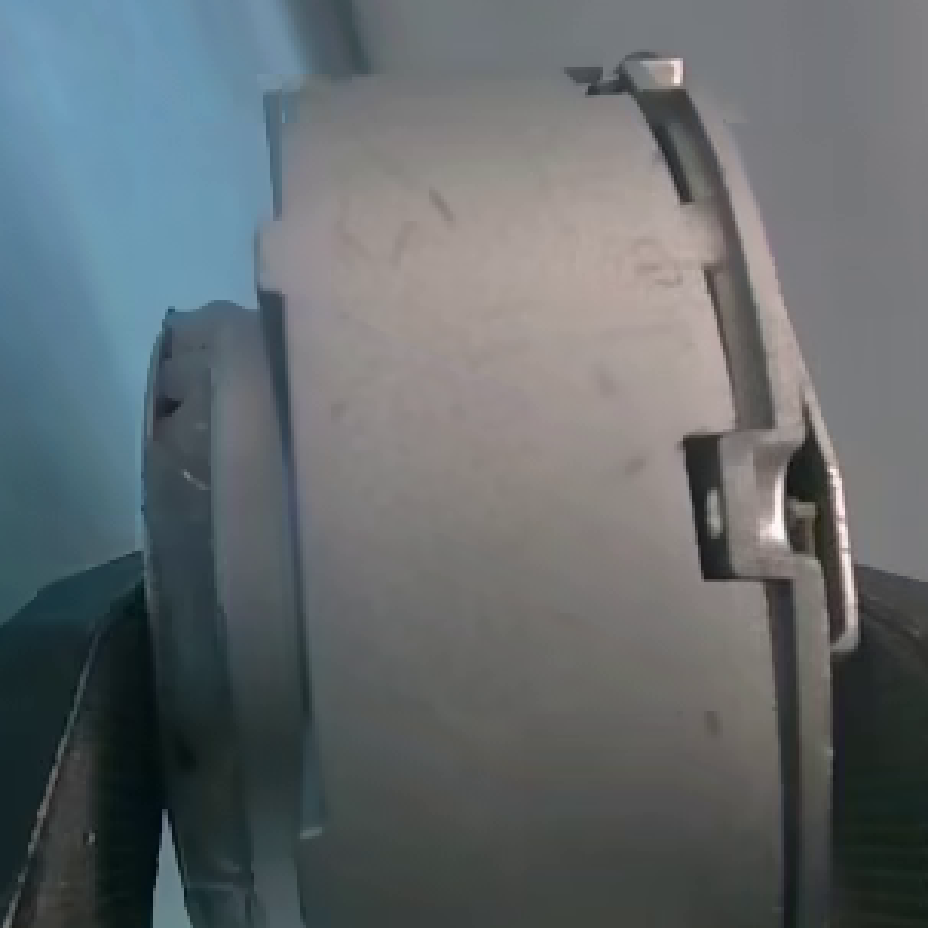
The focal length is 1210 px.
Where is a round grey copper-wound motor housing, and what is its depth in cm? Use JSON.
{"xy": [503, 589], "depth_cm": 7.3}
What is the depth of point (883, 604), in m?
0.08
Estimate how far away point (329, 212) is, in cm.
8.4
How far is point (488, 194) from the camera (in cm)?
8.5
